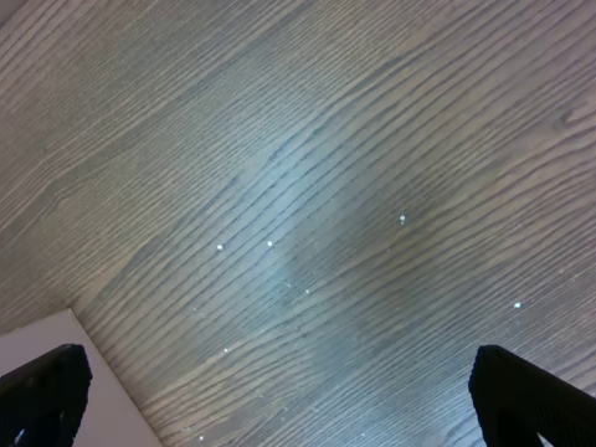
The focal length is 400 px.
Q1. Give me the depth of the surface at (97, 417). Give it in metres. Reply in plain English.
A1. Relative to the camera, the surface at (97, 417) sits at a depth of 0.327 metres.

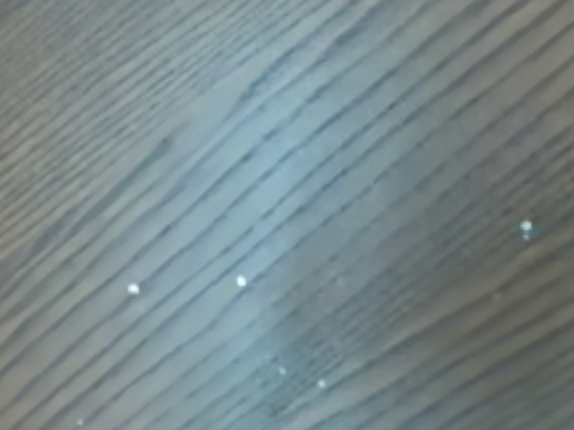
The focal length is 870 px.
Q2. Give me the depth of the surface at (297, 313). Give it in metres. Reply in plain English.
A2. Relative to the camera, the surface at (297, 313) sits at a depth of 0.352 metres.

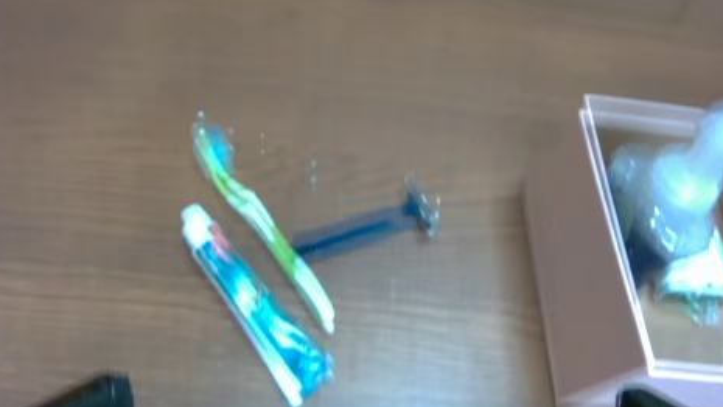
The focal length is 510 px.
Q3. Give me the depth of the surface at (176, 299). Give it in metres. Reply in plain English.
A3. Relative to the camera, the surface at (176, 299) sits at a depth of 0.339 metres.

